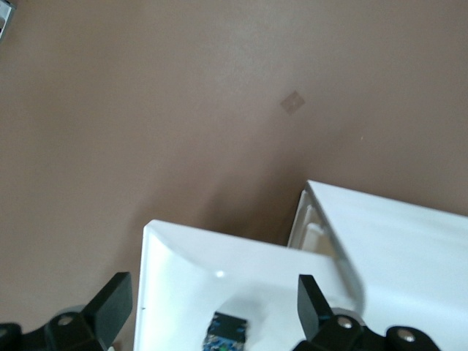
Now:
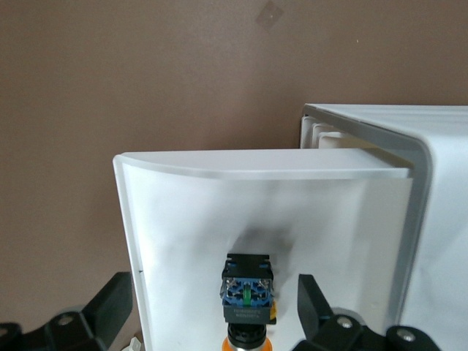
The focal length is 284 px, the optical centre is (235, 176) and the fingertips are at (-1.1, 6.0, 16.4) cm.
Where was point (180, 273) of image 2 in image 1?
[174, 317]
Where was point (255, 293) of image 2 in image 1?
[229, 350]
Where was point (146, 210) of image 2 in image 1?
[159, 266]
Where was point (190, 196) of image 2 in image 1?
[195, 269]
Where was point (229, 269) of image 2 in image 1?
[214, 327]
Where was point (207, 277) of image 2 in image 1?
[194, 325]
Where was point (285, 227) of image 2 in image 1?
[262, 303]
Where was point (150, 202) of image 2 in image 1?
[164, 264]
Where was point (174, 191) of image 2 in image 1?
[184, 264]
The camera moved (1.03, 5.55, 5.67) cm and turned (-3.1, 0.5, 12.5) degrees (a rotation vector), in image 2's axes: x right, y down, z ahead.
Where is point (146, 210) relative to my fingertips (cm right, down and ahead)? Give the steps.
Match in image 1: (159, 266)
Lens distortion: small
Without the rotation = (159, 266) rotated by (3.1, -0.5, -12.5) degrees = (177, 264)
Shift in y = 264 - 210 = 54 px
Pixels from centre = 264 - 176 = 88 px
Depth = (focal length × move down - pixels from centre × move ahead) / shift = (284 × 5.55 - 88 × 5.67) / 54 = (1576.2 - 498.96) / 54 = 1077.24 / 54 = 19.9 cm
Right of the camera = (x - centre x) × depth / focal length = (146 - 235) × 19.9 / 284 = -6.2 cm
Down from the camera = (y - centre y) × depth / focal length = (210 - 176) × 19.9 / 284 = 2.4 cm
Offset = (right, down, depth) - fingertips = (-6.2, 2.4, 19.9) - (-1.1, 6.0, 16.4) = (-5.1, -3.6, 3.5) cm
Between the fingers? no
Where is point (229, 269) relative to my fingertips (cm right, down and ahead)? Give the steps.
Match in image 1: (214, 327)
Lens distortion: small
Without the rotation = (214, 327) rotated by (3.1, -0.5, -12.5) degrees = (243, 309)
Shift in y = 309 - 269 = 40 px
Pixels from centre = 309 - 176 = 133 px
Depth = (focal length × move down - pixels from centre × move ahead) / shift = (284 × 5.55 - 133 × 5.67) / 40 = (1576.2 - 754.11) / 40 = 822.09 / 40 = 20.6 cm
Right of the camera = (x - centre x) × depth / focal length = (229 - 235) × 20.6 / 284 = -0.4 cm
Down from the camera = (y - centre y) × depth / focal length = (269 - 176) × 20.6 / 284 = 6.7 cm
Offset = (right, down, depth) - fingertips = (-0.4, 6.7, 20.6) - (-1.1, 6.0, 16.4) = (0.7, 0.7, 4.2) cm
Between the fingers? no
